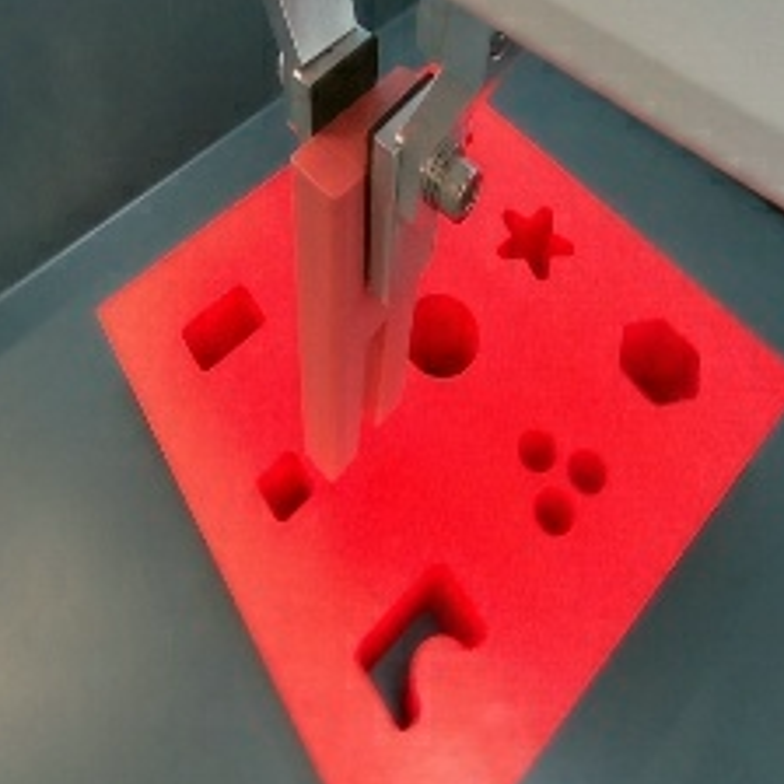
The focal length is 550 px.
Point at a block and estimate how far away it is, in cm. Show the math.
Position in the image: (572, 414)
Endpoints: (245, 619), (605, 208)
Size in pixels = √((605 - 245)² + (619 - 208)²) = 546 px
Physical size ≈ 22.6 cm
Depth = focal length × physical size / size in pixels = 550 × 22.6 / 546 = 22.8 cm
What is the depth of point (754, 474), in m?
0.265
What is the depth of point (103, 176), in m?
0.352
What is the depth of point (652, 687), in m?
0.227
